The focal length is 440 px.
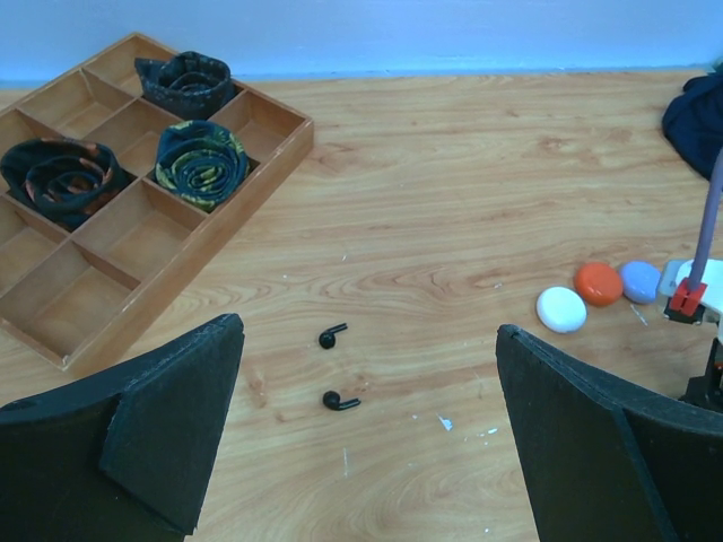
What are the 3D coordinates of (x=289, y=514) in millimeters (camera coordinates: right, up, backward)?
(-61, -184, -337)

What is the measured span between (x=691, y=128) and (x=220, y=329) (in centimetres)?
72.4

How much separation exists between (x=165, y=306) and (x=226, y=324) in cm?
30.6

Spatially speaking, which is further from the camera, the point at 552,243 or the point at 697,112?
the point at 697,112

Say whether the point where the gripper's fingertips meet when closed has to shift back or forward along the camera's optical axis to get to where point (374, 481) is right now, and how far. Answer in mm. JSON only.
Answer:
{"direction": "forward", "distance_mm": 206}

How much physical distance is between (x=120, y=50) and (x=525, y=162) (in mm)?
519

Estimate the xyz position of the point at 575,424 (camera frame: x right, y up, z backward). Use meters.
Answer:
(0.043, -0.031, -0.091)

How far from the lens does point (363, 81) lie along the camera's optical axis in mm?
616

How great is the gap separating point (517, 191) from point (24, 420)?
0.548 meters

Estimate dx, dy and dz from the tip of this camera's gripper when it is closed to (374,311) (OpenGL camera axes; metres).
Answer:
(0.007, -0.017, -0.285)

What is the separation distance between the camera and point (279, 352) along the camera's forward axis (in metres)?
0.402

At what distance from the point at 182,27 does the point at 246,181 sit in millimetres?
265

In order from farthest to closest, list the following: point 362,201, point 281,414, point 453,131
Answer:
point 453,131, point 362,201, point 281,414

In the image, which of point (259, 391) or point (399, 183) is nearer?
point (259, 391)

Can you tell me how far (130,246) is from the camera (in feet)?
1.428

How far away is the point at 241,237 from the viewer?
461 mm

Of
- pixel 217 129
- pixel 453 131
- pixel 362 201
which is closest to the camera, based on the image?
pixel 217 129

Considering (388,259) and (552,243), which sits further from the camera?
(552,243)

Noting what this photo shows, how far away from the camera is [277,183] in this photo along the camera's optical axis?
49.4 centimetres

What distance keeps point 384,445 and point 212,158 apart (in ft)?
1.068

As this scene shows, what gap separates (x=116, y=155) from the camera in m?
0.481

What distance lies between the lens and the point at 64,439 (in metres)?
0.065

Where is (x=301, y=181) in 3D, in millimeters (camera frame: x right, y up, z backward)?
(-78, 108, -510)

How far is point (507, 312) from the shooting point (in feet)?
1.482

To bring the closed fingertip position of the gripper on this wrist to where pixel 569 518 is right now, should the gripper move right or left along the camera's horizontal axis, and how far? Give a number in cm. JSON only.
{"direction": "right", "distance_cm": 4.4}

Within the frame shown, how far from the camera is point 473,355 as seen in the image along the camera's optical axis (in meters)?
0.423

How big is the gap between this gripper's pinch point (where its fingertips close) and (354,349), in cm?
26.8
